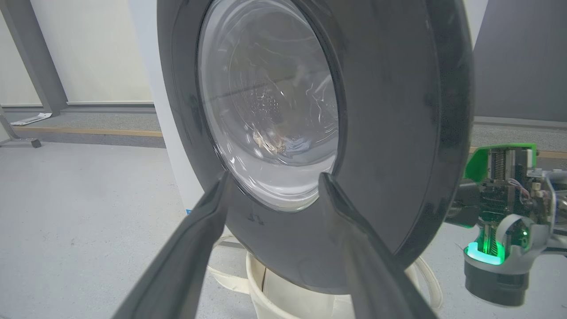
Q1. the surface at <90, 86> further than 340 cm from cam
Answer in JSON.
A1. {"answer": false}

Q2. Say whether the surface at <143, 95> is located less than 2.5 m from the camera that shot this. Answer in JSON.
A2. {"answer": true}

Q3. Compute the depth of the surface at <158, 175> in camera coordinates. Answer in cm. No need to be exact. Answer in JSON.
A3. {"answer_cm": 111}

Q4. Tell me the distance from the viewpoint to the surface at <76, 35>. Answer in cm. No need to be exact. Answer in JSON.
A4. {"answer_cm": 145}

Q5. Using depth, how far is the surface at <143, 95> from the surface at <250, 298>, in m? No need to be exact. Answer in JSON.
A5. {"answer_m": 1.65}

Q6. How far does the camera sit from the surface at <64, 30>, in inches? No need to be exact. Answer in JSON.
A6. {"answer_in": 57}

